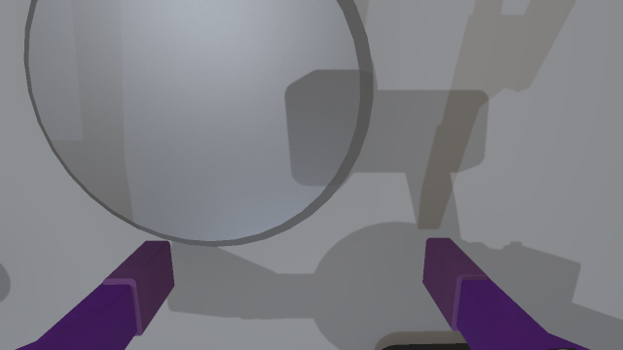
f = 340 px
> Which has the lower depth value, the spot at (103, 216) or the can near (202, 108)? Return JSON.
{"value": "can near (202, 108)"}
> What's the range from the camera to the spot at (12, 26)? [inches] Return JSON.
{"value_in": 4.2}
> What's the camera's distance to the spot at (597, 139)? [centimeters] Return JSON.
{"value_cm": 12.2}
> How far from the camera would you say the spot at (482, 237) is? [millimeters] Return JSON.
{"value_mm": 133}
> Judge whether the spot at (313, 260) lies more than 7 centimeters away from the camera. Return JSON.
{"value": true}
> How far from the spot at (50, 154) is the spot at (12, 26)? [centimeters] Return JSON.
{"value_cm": 4.1}
